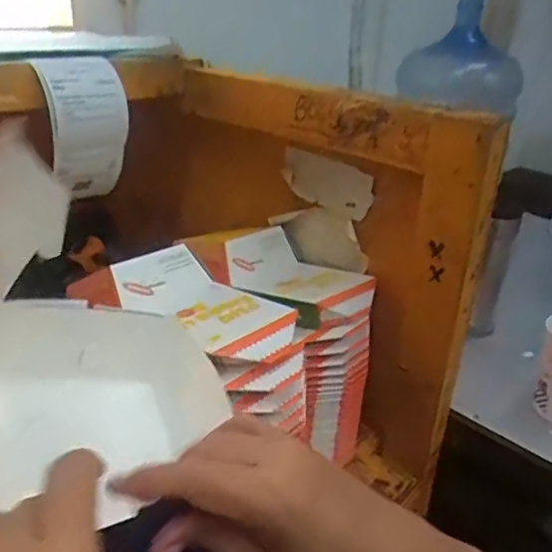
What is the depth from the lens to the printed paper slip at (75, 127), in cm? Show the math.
Edges: (73, 57), (104, 195)
Real span parallel to the image plane ~ 14.7 cm
Apparent span = sqrt((104 - 73)**2 + (195 - 57)**2) = 141 px
Focal length ~ 570 px
Depth = focal length * real span / apparent span = 570 * 14.7 / 141 = 59.4 cm
